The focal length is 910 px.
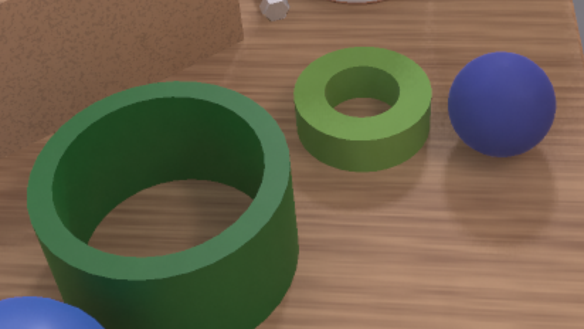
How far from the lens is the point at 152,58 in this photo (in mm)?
418

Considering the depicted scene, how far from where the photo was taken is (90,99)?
1.350ft

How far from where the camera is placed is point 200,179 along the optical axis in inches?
15.16

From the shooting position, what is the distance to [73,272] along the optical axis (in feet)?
0.993

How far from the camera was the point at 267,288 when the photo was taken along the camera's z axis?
1.073ft

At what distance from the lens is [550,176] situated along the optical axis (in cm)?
37.3

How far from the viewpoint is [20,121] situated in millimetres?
396

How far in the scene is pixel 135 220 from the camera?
1.223 ft
